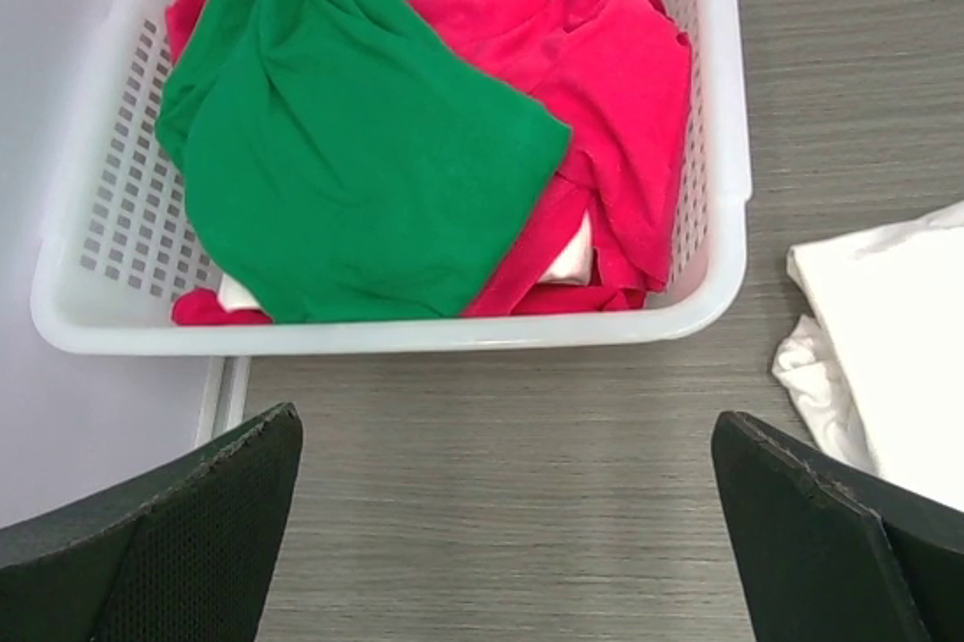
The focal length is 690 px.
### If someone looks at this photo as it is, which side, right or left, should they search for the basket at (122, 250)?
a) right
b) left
b

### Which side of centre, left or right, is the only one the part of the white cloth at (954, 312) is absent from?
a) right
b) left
b

